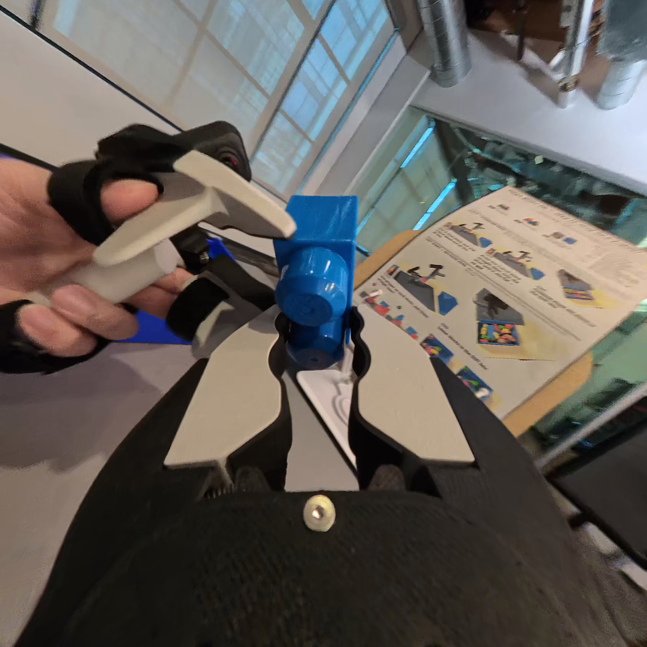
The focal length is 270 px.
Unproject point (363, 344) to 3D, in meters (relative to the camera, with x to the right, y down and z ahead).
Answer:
(0.015, 0.008, 0.101)

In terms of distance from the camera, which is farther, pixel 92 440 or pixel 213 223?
pixel 92 440

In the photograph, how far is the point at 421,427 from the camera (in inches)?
2.78

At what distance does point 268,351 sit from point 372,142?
12.058 feet

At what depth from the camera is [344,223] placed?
106 millimetres

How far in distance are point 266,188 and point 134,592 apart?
352.7cm

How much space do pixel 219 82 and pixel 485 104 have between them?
241.4cm

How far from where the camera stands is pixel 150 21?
187.4 cm

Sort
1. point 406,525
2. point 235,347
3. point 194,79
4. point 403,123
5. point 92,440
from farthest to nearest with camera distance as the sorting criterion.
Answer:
point 403,123 → point 194,79 → point 92,440 → point 235,347 → point 406,525

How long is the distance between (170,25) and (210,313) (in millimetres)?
2946

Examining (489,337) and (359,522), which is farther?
(489,337)

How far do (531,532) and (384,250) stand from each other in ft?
1.573

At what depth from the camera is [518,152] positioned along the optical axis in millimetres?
2986

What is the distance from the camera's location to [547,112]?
2.264 metres

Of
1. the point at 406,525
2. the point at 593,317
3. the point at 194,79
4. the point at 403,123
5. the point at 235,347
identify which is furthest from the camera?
the point at 403,123

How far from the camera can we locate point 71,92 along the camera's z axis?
71.86 inches

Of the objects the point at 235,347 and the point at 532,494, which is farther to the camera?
the point at 235,347

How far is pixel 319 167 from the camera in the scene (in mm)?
3276

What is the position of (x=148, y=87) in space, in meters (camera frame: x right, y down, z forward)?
(-1.336, -1.799, 2.076)

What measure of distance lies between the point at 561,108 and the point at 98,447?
343.0 centimetres

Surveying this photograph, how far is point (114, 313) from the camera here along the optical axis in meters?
0.141

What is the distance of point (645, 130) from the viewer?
6.286 feet

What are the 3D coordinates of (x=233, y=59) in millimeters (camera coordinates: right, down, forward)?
(-746, -2185, 2252)
